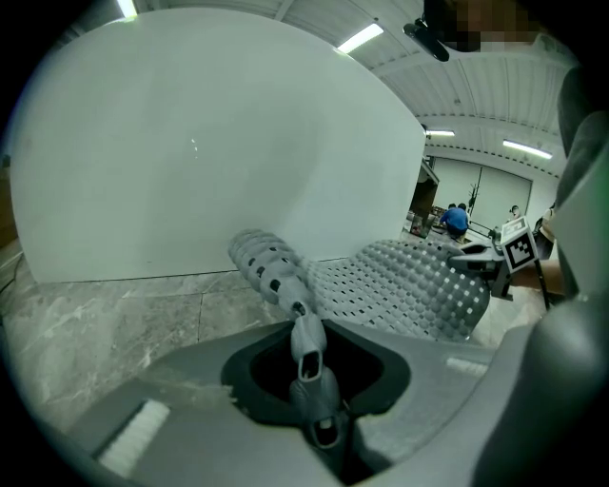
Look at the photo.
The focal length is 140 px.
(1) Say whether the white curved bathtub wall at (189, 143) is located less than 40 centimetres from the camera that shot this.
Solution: Yes
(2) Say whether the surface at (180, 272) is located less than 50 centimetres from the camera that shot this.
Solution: Yes
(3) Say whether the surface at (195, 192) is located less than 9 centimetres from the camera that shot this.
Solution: No
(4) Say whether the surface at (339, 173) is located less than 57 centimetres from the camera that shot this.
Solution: Yes
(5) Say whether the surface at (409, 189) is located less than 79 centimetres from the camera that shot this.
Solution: Yes
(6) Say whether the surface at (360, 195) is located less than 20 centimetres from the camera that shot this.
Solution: No
